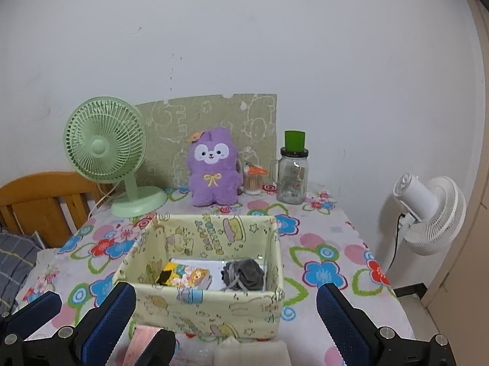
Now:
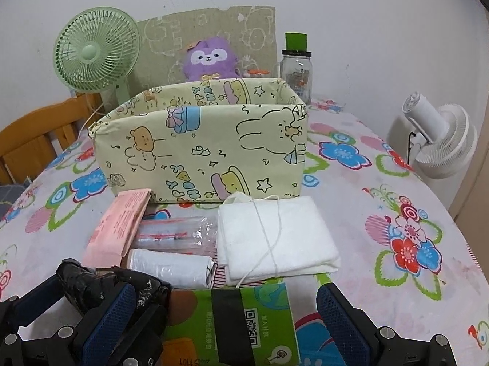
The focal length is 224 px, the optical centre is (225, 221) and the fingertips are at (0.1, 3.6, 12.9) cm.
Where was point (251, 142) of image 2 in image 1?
[240, 312]
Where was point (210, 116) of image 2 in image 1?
[209, 299]
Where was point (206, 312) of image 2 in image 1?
out of view
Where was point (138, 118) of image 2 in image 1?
[155, 290]
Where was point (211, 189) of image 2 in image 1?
[210, 331]
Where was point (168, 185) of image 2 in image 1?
[178, 325]
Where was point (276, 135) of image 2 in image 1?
[258, 310]
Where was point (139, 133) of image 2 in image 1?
[156, 298]
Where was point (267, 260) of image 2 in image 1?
out of view
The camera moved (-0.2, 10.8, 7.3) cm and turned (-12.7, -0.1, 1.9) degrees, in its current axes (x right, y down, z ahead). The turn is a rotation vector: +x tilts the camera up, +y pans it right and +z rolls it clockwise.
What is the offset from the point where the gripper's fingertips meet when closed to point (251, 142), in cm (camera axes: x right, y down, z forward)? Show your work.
Same point in image 1: (240, 312)
Lens distortion: too large to triangulate
Depth by eye ≈ 16.9 cm
Right of the camera ≈ 2.1 cm
Down from the camera ≈ -6.2 cm
Offset = (right, down, depth) - fingertips = (2.1, -6.2, 16.9) - (0.1, 3.6, 12.9) = (2.0, -9.8, 4.0) cm
Would closing now pinch that exact spot? no
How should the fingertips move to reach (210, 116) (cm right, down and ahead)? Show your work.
Same point in image 1: (209, 299)
Lens distortion: too large to triangulate
Depth by eye ≈ 15.4 cm
Right of the camera ≈ -1.2 cm
Down from the camera ≈ -7.8 cm
Offset = (right, down, depth) - fingertips = (-1.2, -7.8, 15.4) - (0.1, 3.6, 12.9) = (-1.3, -11.4, 2.5) cm
Would closing now pinch that exact spot? no
